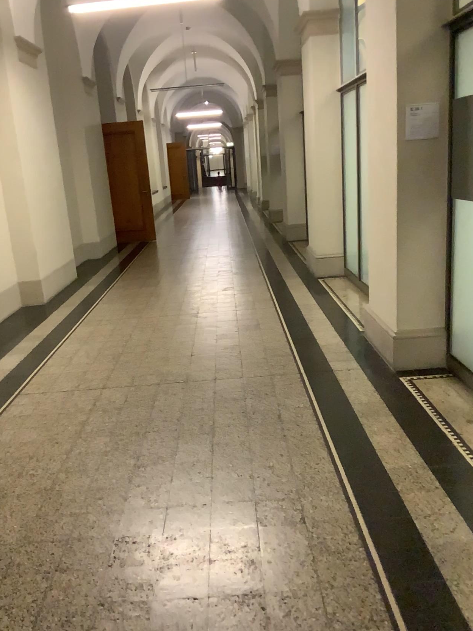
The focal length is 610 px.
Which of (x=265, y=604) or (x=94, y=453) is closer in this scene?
(x=265, y=604)

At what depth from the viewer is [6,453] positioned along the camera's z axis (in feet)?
11.0

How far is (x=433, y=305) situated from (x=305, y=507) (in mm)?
2035

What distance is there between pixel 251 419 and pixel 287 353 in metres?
1.23

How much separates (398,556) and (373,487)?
49cm

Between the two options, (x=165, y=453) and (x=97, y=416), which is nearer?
(x=165, y=453)

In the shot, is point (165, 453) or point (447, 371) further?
point (447, 371)

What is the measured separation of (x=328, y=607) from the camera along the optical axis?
2.06 metres

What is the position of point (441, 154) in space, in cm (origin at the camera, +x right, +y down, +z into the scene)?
(130, -102, 388)

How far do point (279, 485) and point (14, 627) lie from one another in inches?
50.5

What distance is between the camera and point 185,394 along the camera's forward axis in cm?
408

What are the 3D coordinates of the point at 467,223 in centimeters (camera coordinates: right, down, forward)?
(144, -58, 382)

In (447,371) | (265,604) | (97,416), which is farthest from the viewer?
(447,371)

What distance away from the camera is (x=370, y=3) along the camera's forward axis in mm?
4128

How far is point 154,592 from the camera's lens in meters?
2.18

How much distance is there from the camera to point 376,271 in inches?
177

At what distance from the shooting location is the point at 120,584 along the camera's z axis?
2.24 m

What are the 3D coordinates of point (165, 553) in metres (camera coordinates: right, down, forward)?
(-0.28, 0.95, 2.41)

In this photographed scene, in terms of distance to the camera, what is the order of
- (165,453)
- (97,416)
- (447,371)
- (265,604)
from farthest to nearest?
(447,371) → (97,416) → (165,453) → (265,604)

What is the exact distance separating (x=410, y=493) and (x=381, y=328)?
6.12 ft

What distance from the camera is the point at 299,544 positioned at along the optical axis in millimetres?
2404

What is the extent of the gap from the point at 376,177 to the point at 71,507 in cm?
301

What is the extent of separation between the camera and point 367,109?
4.44m
